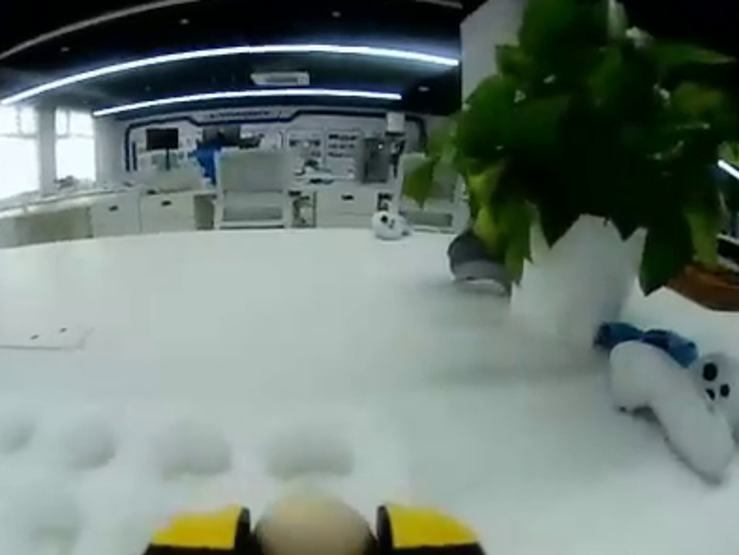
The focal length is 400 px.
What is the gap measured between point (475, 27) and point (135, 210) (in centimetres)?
316.7

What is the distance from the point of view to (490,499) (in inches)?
6.45

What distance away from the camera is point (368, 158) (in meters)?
3.10

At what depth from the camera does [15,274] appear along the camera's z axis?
0.51m

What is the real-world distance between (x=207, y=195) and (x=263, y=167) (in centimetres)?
42.8

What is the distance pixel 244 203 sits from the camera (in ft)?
7.54

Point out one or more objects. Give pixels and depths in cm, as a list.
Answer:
- white tray [49,492]: 12.6 cm
- potted plant [593,143]: 24.1 cm
- egg [314,554]: 8.2 cm

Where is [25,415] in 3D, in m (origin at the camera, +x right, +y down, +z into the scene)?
(-0.229, 0.087, 0.177)

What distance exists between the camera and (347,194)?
244.0 cm

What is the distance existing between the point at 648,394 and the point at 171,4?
423.2 cm

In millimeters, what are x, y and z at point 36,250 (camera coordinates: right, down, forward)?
(-793, -96, 702)

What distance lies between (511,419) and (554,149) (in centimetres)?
19.1

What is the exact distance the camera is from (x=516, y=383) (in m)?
0.28

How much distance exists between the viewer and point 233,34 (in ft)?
12.37

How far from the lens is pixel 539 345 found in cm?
34.7

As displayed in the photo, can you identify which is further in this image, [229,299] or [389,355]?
[229,299]

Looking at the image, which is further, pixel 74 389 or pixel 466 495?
pixel 74 389

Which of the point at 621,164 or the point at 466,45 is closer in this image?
the point at 621,164
